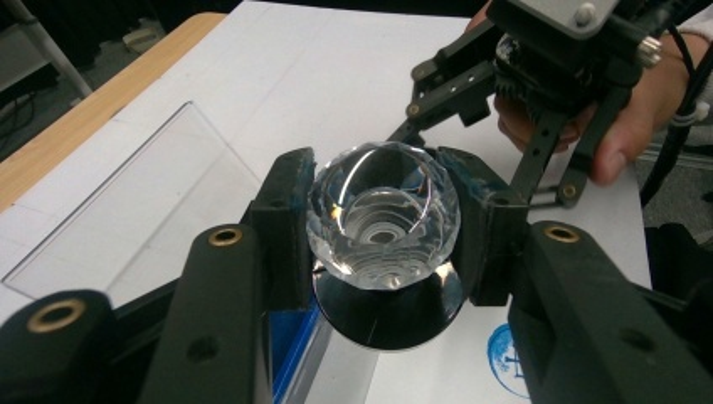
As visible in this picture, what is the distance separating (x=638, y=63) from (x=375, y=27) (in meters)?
0.377

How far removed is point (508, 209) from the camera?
77mm

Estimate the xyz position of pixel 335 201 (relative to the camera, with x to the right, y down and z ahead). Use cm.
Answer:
(-0.5, 0.0, 8.9)

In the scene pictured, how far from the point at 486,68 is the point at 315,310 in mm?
167

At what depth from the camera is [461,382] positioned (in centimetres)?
20.3

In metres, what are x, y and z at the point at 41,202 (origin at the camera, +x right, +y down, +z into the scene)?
(-0.277, 0.000, 0.317)

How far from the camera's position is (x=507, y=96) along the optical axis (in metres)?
0.195

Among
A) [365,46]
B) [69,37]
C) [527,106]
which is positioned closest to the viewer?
[527,106]

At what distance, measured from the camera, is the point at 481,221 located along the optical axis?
0.264 ft

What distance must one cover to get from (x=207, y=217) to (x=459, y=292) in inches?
8.08

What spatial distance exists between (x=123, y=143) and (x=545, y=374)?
40.5 centimetres

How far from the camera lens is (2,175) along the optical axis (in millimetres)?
370

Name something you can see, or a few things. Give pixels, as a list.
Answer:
- clear faceted knob (382, 216)

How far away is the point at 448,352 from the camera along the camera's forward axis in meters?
0.213

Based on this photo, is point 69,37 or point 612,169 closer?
point 612,169

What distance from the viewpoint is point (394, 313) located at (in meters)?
0.104

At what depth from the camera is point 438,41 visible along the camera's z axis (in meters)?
0.429

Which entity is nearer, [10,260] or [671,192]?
[10,260]
